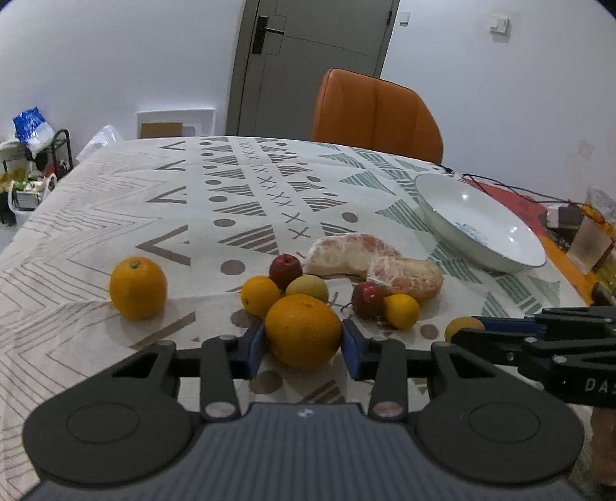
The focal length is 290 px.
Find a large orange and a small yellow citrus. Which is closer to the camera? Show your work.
Large orange: pixel (303, 330), depth ≈ 13.5 cm
Small yellow citrus: pixel (401, 310), depth ≈ 18.6 cm
Comparison: 13.5 < 18.6
Answer: large orange
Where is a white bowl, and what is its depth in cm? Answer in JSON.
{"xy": [443, 220], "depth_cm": 27.0}
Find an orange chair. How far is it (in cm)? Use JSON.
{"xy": [375, 112], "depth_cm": 76.8}
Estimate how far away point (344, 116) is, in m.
0.69
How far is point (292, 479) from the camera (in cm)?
3.8
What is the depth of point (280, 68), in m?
1.36
